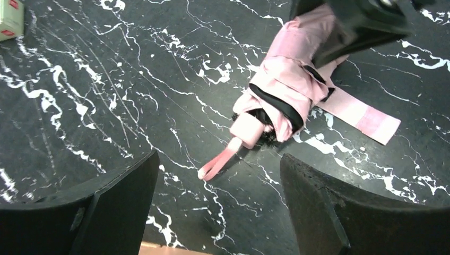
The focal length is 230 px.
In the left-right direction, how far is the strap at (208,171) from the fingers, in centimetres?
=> 1.1 centimetres to the left
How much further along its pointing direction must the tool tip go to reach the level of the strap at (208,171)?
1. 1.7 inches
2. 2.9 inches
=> 1
